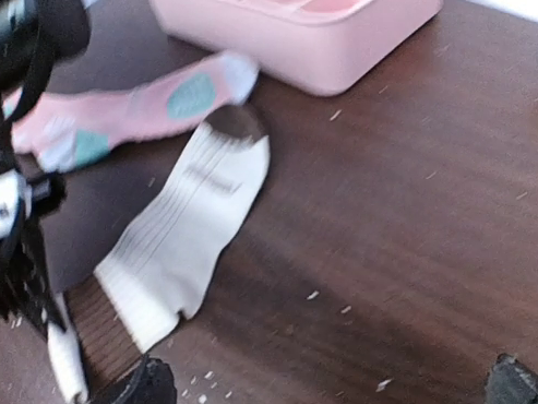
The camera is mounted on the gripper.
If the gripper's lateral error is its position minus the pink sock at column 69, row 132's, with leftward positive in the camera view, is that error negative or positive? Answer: negative
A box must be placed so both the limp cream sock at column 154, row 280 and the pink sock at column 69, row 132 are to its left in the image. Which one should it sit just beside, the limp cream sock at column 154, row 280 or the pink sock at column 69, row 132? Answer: the limp cream sock
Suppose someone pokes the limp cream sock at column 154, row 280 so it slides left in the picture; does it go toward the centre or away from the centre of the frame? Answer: away from the centre
